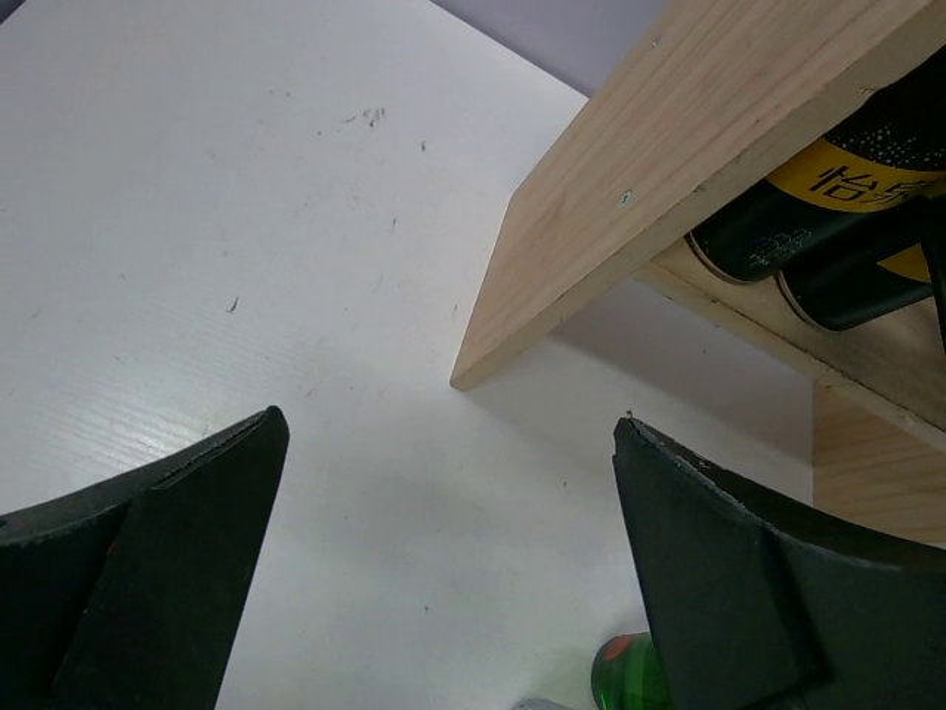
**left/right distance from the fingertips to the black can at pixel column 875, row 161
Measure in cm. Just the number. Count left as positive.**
-14.6

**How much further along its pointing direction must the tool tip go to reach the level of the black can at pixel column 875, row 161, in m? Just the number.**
0.101

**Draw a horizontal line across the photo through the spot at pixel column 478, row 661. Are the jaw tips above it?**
yes

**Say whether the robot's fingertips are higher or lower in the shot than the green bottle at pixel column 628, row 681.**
higher

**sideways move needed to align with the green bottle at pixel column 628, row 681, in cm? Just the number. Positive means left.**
-10.9

